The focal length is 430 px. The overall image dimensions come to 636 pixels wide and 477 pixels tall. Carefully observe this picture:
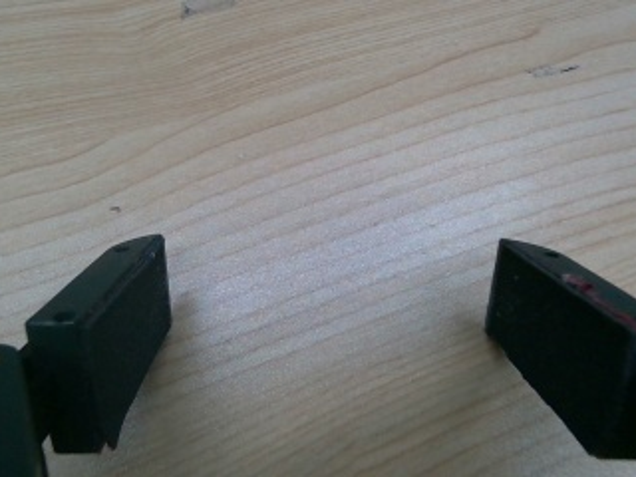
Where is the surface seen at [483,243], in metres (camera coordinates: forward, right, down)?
(0.125, 0.046, 0.001)

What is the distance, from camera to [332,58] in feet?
0.503

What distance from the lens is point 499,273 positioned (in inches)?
3.59

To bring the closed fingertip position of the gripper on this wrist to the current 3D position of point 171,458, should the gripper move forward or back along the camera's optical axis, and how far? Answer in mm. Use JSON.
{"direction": "back", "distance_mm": 20}

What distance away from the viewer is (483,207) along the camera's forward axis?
5.09 inches

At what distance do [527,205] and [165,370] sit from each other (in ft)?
0.362

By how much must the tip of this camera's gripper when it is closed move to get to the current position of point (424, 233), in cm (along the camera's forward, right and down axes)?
(1.1, 2.8, -0.9)

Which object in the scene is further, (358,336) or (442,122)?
(442,122)

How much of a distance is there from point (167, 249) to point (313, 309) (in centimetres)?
4.3

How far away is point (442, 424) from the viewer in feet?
0.335

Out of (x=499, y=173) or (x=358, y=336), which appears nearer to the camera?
(x=358, y=336)

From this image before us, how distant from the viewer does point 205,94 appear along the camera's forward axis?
141 mm

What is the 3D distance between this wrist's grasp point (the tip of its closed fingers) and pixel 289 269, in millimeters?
10

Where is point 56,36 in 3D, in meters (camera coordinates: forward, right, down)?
(0.149, -0.095, -0.073)

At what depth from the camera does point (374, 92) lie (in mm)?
147

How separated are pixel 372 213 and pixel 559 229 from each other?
0.176ft

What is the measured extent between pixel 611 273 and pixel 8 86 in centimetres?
19.4

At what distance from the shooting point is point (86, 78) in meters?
0.141

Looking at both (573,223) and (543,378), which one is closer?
(543,378)

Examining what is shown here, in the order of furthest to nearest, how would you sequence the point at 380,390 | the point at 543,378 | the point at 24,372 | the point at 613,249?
the point at 613,249, the point at 380,390, the point at 543,378, the point at 24,372

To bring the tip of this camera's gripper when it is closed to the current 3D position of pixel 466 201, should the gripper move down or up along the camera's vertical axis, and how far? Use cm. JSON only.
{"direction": "up", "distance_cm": 1.8}

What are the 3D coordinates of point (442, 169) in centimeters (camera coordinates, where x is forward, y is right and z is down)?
(13.4, 3.7, -2.1)

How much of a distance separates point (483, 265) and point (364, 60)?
0.272ft

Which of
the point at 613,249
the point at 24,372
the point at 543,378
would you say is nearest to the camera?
the point at 24,372

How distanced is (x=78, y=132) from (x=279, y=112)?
0.209 ft

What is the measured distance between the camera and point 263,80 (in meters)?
0.146

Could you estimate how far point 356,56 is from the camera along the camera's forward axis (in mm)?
155
